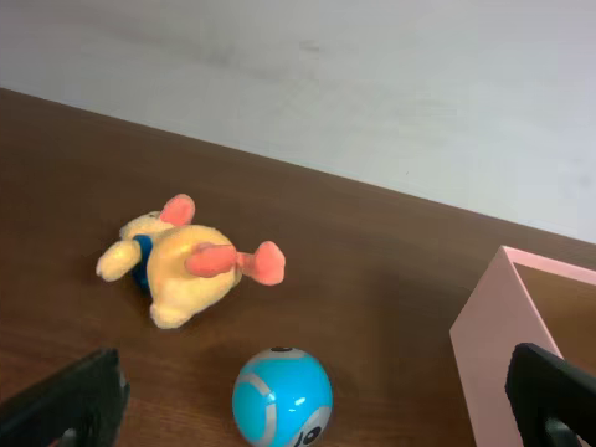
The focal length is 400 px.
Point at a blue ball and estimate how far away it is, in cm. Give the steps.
Pixel: (282, 389)
Edges: (232, 397), (332, 397)
Span in the image = 332 − 232 = 100 px
Physical span ≈ 5.6 cm
Depth = focal length × physical span / span in the image = 400 × 5.6 / 100 = 22.4 cm
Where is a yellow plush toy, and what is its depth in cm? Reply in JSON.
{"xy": [183, 260], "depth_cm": 27.7}
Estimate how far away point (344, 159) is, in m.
0.607
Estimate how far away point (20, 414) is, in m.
0.064
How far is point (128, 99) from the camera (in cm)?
57.3
